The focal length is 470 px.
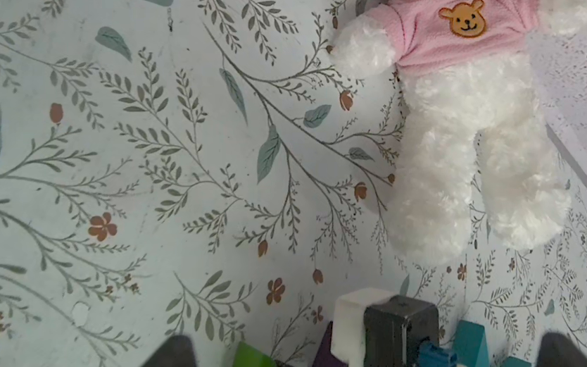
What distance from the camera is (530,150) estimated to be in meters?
0.378

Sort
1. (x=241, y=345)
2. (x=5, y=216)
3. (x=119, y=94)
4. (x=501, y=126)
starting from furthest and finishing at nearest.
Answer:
1. (x=501, y=126)
2. (x=241, y=345)
3. (x=119, y=94)
4. (x=5, y=216)

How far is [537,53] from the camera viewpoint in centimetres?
54.3

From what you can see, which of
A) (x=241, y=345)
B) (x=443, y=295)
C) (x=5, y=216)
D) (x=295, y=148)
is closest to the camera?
(x=5, y=216)

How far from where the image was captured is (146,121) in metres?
0.302

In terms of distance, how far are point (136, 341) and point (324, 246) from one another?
0.140 m

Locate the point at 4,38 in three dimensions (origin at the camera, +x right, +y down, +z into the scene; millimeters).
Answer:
(-144, -72, 259)

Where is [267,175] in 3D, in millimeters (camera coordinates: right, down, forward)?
(-16, -8, 352)

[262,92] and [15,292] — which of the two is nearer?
[15,292]

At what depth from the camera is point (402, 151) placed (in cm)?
39.9

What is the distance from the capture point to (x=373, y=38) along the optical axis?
1.175 feet

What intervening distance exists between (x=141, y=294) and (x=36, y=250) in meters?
0.059

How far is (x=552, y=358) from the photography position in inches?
3.33

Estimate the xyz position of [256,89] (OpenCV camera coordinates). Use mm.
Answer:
(-25, -64, 342)

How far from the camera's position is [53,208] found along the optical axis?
0.278 meters

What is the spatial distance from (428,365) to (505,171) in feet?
0.711

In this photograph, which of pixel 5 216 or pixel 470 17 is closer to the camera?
pixel 5 216

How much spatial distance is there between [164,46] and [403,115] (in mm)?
223

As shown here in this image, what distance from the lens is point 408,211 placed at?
0.364m

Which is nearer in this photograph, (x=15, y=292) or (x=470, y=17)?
(x=15, y=292)

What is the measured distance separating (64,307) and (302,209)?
6.11 inches

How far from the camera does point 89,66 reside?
0.925ft

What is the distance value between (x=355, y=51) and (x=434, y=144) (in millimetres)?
98
